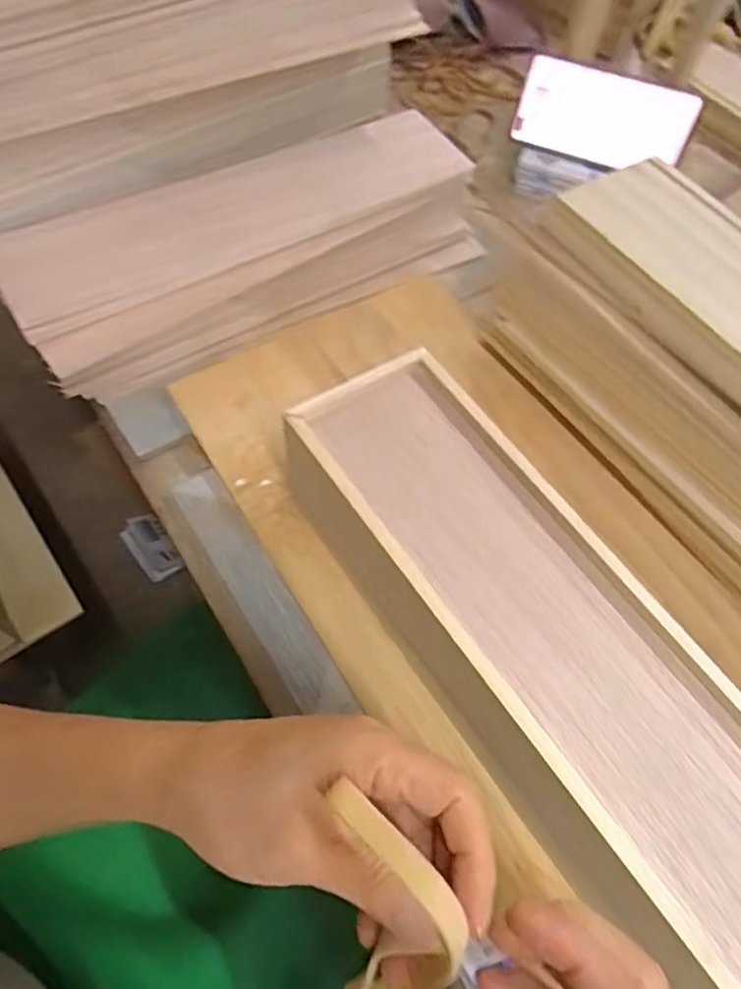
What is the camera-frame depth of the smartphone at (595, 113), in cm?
59.8
